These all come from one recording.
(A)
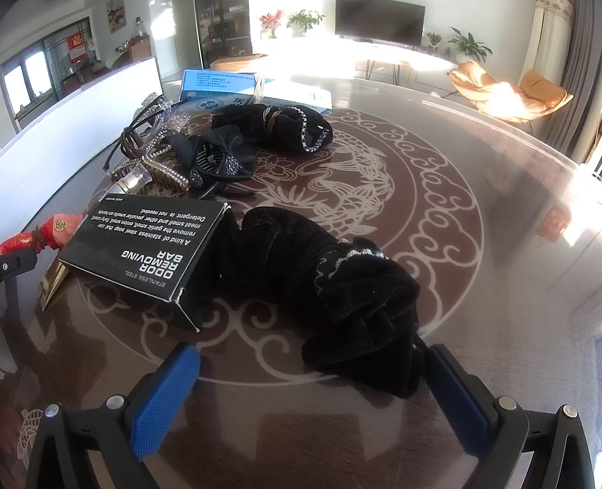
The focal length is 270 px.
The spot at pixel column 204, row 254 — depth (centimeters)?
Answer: ~11.1 centimetres.
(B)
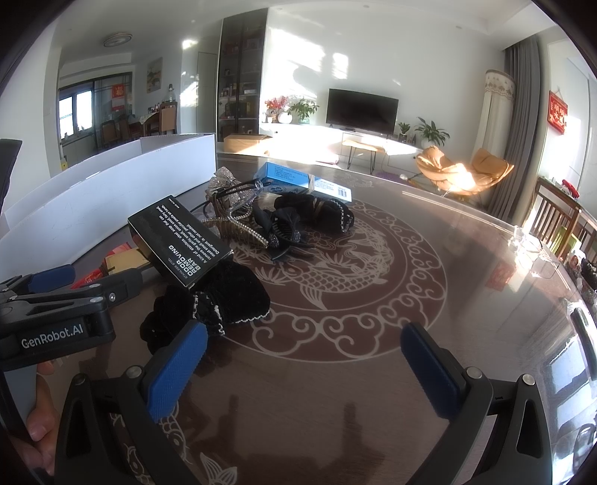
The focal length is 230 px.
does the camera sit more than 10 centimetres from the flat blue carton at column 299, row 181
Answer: Yes.
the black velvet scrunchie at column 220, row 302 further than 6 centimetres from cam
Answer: Yes.
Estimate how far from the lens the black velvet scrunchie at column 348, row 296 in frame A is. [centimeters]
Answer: ~9.4 centimetres.
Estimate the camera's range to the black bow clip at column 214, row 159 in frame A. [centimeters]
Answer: ~18.7 centimetres.
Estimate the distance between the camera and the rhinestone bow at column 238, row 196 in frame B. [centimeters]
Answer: ~26.5 centimetres.
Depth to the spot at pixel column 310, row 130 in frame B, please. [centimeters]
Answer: ~273.0 centimetres.
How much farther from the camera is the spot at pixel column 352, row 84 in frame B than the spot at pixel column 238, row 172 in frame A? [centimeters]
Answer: 212.0 centimetres.
